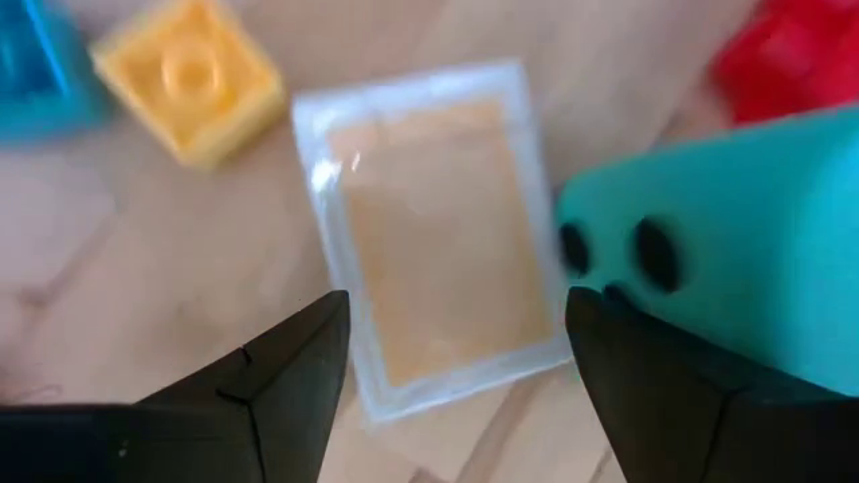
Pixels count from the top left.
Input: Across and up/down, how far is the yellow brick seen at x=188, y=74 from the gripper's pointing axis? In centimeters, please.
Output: 7cm to the left, 6cm up.
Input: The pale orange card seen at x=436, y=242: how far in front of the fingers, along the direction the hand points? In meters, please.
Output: About 0.04m.
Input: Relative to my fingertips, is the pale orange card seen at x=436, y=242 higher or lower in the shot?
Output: Higher.
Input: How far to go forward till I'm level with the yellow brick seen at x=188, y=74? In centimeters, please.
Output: About 2cm.
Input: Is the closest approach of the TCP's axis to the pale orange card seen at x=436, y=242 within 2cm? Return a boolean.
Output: True
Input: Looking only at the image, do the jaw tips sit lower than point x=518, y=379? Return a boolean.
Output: False.
